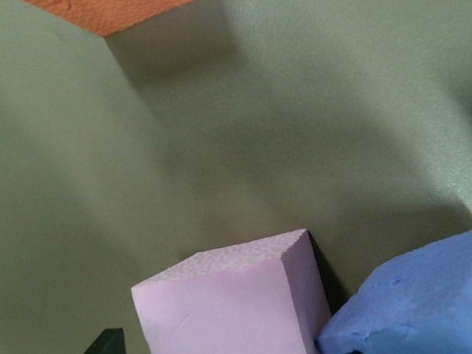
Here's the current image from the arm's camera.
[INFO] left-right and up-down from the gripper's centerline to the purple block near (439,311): right: 5.7 cm and up: 3.5 cm
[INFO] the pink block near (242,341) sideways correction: right: 0.3 cm
